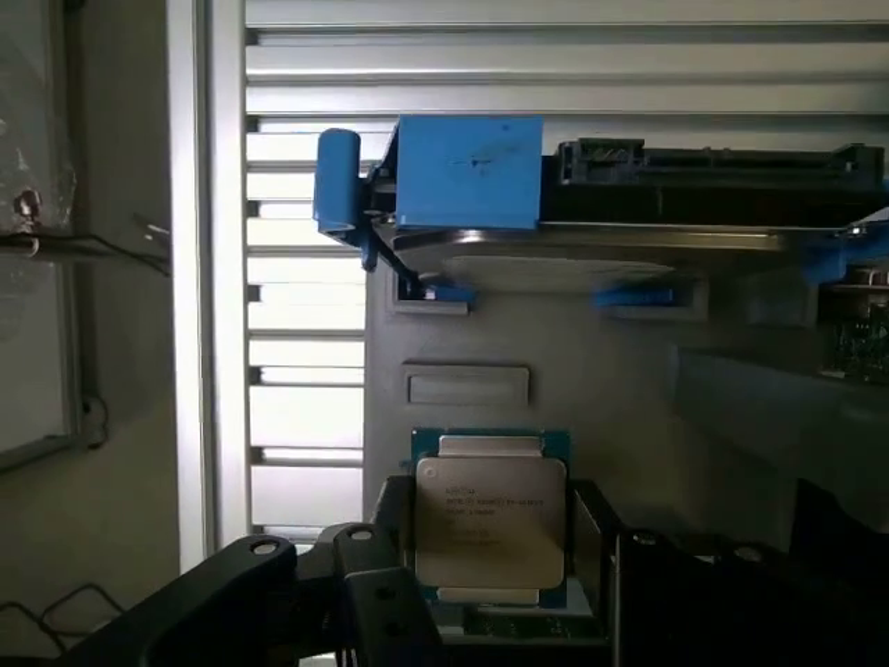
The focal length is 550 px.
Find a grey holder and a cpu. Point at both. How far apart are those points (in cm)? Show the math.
Grey holder: pixel (653, 417), depth ~ 25.2 cm
Cpu: pixel (489, 521), depth ~ 13.9 cm
Difference in the image plane ~ 8.6 cm
Depth difference = 25.2 - 13.9 = 11.3 cm
Distance = sqrt(difference in the image plane**2 + depth difference**2) = sqrt(8.6**2 + 11.3**2) = 14.2 cm
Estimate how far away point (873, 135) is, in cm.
24.8
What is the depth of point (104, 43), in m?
1.057
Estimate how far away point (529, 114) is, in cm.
25.4
